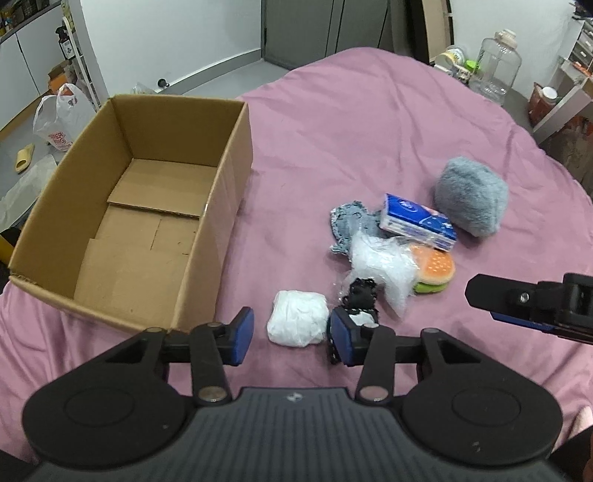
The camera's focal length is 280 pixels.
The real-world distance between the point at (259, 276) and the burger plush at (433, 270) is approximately 15.5 cm.
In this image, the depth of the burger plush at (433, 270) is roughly 22.0 cm.
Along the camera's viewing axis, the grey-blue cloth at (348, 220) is 25.9 cm out.
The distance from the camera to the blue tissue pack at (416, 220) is 22.5 cm.
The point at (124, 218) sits 25.2 cm from the camera.
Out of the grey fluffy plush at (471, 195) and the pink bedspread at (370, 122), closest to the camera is the grey fluffy plush.
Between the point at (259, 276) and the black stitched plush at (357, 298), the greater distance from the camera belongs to the point at (259, 276).
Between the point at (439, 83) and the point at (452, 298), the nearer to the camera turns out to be the point at (452, 298).
